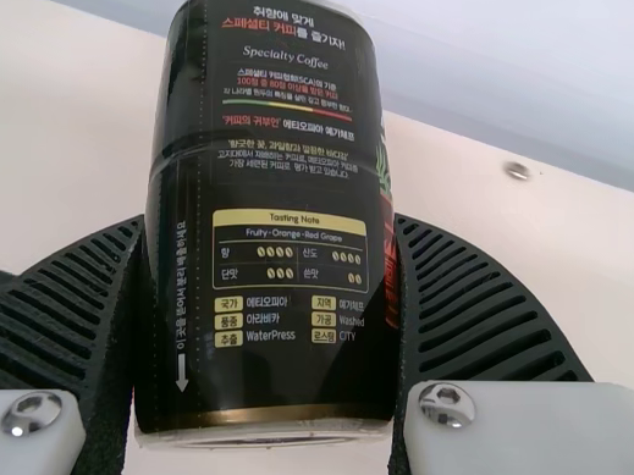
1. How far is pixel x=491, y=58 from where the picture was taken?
about 337 millimeters
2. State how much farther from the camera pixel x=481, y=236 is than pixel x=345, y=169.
about 180 millimeters
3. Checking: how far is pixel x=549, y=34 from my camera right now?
about 316 millimeters
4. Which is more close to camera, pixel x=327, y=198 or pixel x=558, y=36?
pixel x=327, y=198
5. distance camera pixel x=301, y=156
about 98 millimeters
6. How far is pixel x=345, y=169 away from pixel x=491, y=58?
about 286 millimeters
